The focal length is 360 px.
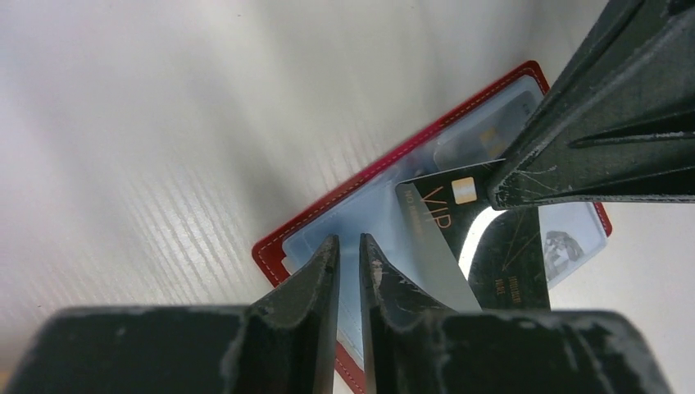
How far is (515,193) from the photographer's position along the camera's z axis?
0.14m

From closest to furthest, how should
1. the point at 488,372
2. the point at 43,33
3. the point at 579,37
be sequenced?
the point at 488,372
the point at 43,33
the point at 579,37

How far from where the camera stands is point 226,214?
0.477 ft

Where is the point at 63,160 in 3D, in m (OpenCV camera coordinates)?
(-0.107, -0.014, 0.130)

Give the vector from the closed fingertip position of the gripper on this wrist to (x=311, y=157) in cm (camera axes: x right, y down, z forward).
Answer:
(-1.6, -3.6, 0.2)

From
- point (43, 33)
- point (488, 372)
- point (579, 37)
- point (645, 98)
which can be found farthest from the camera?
point (579, 37)

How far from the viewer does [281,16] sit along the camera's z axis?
0.14 meters

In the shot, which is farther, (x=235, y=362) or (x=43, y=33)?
(x=43, y=33)

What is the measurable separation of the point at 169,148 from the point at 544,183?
0.14 m

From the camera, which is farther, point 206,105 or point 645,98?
point 206,105

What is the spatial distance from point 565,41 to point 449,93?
6.8cm

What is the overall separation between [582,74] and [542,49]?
0.239ft

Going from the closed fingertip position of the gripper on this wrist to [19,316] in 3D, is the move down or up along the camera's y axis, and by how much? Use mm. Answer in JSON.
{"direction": "down", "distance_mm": 26}

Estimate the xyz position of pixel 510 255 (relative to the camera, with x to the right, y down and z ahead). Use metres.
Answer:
(0.067, 0.025, 0.152)

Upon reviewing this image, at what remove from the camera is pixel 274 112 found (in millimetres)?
145

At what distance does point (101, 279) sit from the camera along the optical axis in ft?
0.45

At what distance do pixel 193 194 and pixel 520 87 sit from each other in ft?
0.50

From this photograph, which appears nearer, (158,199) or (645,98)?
(645,98)

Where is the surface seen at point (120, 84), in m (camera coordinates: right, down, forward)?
(-0.087, -0.043, 0.132)

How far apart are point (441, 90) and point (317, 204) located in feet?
0.25

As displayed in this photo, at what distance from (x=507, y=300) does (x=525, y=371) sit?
140 millimetres

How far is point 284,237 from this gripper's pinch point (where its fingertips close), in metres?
0.03

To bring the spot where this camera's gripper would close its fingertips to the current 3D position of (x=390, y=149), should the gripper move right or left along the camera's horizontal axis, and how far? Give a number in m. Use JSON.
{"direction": "right", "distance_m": 0.019}

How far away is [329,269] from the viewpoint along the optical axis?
0.10m

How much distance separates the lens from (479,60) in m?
0.16

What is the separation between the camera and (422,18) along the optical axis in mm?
155

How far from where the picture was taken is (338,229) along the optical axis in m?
0.15
